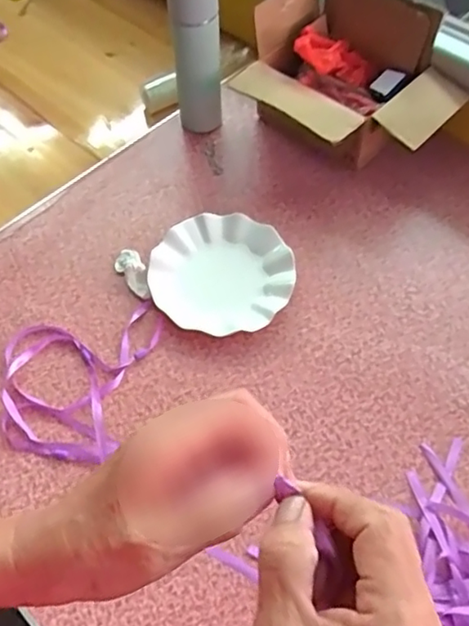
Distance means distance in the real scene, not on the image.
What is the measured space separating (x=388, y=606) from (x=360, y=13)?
2.578ft

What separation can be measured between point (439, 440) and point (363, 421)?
0.275 ft

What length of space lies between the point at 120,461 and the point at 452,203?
685mm

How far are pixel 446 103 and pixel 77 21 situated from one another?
0.717 meters

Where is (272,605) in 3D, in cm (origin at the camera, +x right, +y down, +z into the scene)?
(1.5, 11.9, 24.0)

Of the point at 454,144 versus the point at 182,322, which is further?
the point at 454,144

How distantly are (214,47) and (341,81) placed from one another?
19.0 cm

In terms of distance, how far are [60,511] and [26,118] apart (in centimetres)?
88.5

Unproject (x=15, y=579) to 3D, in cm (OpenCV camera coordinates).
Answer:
(-10.0, 12.1, 26.6)

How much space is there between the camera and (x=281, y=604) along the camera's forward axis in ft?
0.784

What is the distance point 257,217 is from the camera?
0.813m

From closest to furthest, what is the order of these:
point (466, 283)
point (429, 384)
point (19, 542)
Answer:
1. point (19, 542)
2. point (429, 384)
3. point (466, 283)

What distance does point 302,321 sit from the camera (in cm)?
72.2

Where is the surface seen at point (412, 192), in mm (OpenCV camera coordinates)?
(254, -173, 821)

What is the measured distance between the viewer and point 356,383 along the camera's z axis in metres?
0.679

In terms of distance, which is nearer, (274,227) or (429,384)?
(429,384)

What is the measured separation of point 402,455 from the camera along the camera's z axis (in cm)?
63.8

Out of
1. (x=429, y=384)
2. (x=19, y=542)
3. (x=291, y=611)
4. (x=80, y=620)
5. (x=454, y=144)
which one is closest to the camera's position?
(x=291, y=611)

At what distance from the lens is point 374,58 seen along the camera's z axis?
823mm

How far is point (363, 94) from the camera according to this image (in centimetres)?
80.5

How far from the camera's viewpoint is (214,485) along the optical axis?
26.6cm

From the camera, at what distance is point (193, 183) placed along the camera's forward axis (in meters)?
0.841

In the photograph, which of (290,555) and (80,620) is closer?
(290,555)
